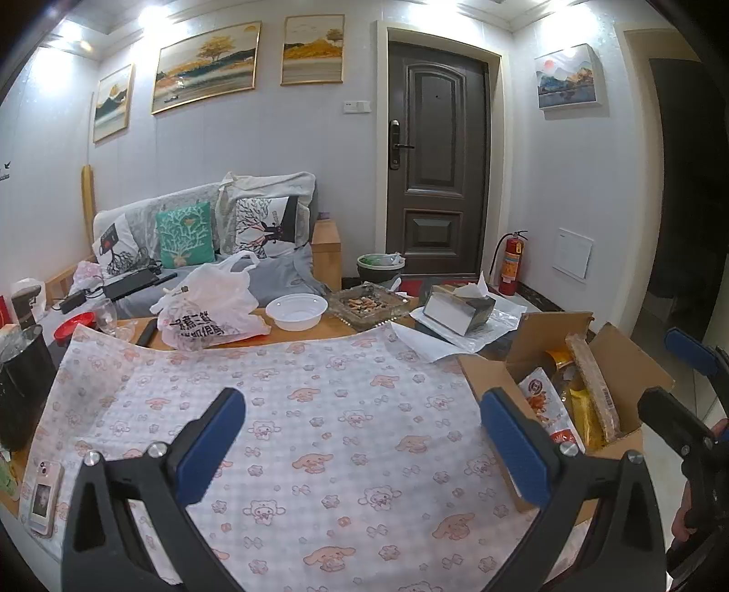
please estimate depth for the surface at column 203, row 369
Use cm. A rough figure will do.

45

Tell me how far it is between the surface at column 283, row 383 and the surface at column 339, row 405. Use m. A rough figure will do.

0.11

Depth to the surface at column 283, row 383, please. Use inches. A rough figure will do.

17

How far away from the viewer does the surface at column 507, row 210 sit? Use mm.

1901

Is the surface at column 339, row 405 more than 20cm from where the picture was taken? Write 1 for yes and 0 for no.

1

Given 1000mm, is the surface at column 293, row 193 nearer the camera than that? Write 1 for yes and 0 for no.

0

